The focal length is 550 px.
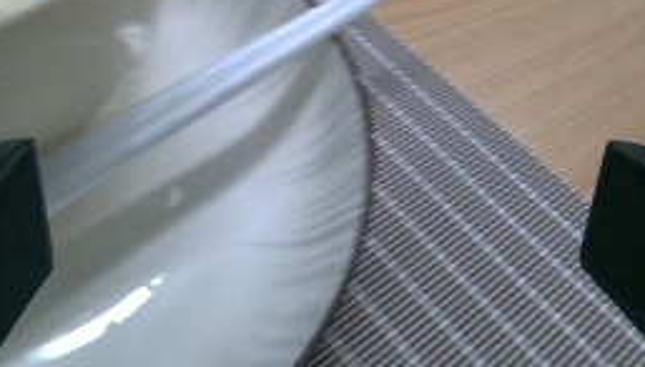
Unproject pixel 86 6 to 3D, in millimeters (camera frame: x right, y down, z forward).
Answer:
(-39, -30, 86)

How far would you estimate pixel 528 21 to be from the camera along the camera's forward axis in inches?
8.39

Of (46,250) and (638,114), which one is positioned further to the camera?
(638,114)

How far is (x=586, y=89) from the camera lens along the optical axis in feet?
0.64

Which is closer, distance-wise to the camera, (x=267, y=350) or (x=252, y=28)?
(x=267, y=350)

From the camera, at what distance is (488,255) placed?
152 mm

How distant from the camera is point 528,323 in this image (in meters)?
0.14

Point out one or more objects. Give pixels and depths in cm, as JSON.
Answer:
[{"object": "plate", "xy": [229, 292], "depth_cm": 12.7}]

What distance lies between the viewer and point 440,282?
0.478ft

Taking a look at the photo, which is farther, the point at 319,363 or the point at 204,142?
the point at 204,142

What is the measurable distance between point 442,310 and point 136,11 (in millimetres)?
101

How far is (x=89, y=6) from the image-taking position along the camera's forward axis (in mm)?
87

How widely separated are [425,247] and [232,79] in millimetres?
70

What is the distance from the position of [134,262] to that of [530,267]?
0.342ft

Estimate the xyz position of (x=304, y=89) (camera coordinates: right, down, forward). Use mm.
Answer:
(-5, -26, 150)

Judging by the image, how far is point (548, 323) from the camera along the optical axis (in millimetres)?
144

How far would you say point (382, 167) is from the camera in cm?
16.4

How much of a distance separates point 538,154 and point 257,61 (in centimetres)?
9.2
